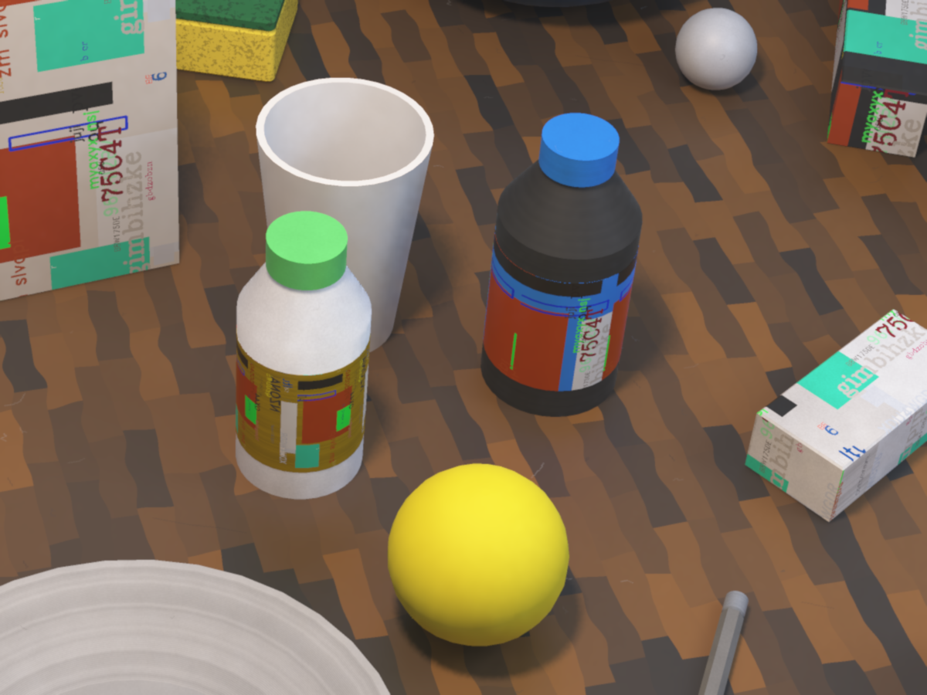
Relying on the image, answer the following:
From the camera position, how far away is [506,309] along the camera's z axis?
903 mm

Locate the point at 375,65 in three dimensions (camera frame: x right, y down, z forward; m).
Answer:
(-0.043, -0.138, 1.102)

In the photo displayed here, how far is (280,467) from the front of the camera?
0.874 meters

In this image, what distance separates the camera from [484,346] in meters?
0.934

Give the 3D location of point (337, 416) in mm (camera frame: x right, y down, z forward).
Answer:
(-48, 26, 860)

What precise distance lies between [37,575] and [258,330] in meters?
0.120

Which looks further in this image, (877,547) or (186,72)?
(186,72)

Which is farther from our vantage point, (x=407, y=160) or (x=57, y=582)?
(x=407, y=160)

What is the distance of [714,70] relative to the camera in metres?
1.084

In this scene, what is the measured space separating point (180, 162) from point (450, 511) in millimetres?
303

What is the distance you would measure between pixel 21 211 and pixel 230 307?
98 millimetres

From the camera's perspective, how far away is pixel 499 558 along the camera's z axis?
79.3 cm

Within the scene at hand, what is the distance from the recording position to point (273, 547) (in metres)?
0.865

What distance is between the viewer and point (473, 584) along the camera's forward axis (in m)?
0.793

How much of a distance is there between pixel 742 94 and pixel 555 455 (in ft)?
0.905

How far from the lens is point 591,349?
0.908m

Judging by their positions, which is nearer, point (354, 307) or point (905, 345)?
point (354, 307)

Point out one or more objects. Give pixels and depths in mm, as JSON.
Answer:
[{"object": "ball", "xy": [716, 49], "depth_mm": 1079}, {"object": "box", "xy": [847, 418], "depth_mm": 897}]
